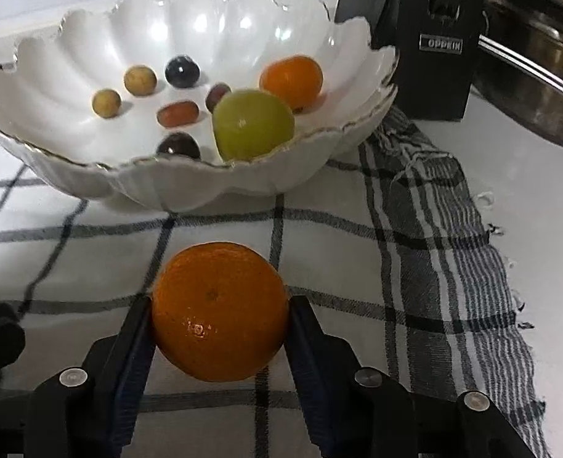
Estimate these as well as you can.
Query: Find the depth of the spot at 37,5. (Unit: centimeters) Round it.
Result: The camera sees the spot at 37,5 at a depth of 32cm.
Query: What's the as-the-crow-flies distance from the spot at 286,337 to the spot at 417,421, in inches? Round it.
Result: distance from the spot at 286,337 to the spot at 417,421 is roughly 2in
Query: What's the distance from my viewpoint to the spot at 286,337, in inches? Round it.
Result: Seen from the camera, the spot at 286,337 lies at a depth of 4in.
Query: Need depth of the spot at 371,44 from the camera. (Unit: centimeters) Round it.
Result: The range from the camera to the spot at 371,44 is 26cm.
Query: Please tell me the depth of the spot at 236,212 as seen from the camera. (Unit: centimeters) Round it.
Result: The spot at 236,212 sits 21cm from the camera.
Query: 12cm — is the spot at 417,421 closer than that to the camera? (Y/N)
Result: Y
